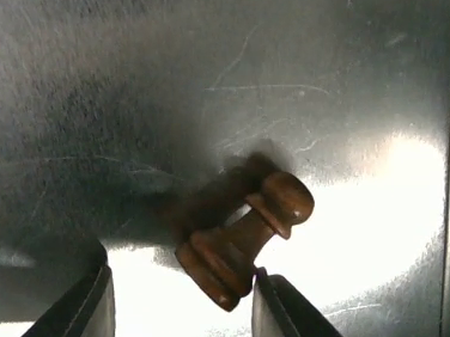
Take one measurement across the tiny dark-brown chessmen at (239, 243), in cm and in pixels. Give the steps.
Physical size ≈ 2.7 cm
Endpoints: (198, 285), (301, 181)
Size in the image = √((301 − 198)² + (285 − 181)²) = 146 px
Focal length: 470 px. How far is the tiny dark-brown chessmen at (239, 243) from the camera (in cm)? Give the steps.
Depth = focal length × physical size / size in the image = 470 × 2.7 / 146 = 8.7 cm
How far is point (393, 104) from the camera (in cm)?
9.7
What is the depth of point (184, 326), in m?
0.104
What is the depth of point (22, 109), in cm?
8.2
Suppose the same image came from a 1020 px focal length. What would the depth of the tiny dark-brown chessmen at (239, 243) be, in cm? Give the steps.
Depth = focal length × physical size / size in the image = 1020 × 2.7 / 146 = 18.9 cm
